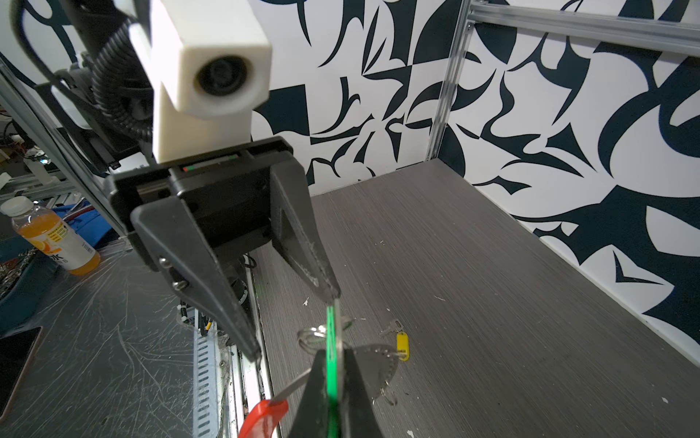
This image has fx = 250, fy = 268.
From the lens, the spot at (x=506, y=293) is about 21 inches away.
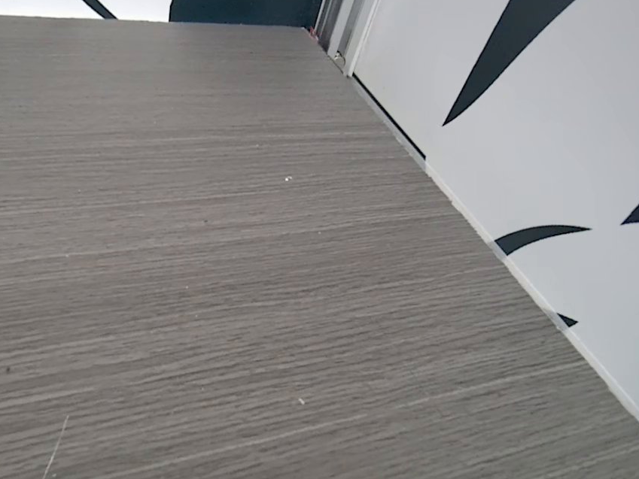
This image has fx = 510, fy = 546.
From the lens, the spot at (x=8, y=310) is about 7 inches away.
